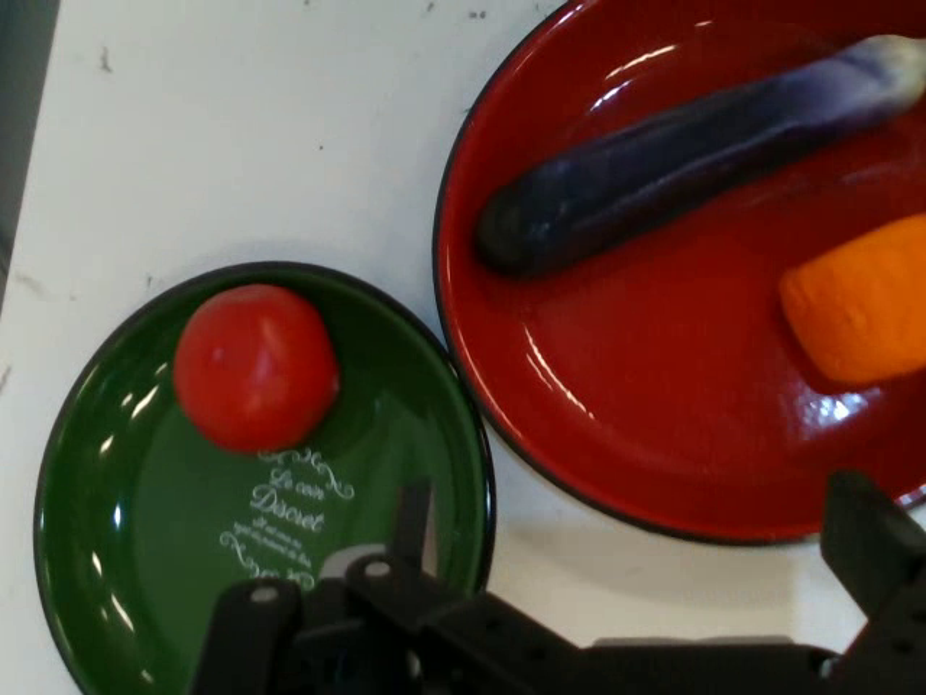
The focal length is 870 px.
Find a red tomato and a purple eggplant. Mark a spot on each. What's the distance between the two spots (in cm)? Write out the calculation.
Red tomato: at (258, 365), depth ≈ 36.6 cm
Purple eggplant: at (680, 146), depth ≈ 35.0 cm
Gap across the image ≈ 19.3 cm
Depth gap = 36.6 - 35.0 = 1.6 cm
Total distance = √(gap across the image² + depth gap²) = √(19.3² + 1.6²) = 19.4 cm
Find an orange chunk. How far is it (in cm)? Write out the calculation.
Position in the image: (863, 297)
Opposite edges: (847, 243), (893, 379)
Size in pixels = √((893 - 847)² + (379 - 243)²) = 144 px
Physical size ≈ 5.1 cm
Depth = focal length · physical size / size in pixels = 870 · 5.1 / 144 = 30.8 cm
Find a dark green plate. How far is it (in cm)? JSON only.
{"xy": [116, 507], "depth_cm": 42.8}
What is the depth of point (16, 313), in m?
0.481
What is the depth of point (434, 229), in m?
0.383
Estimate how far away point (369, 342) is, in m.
0.399
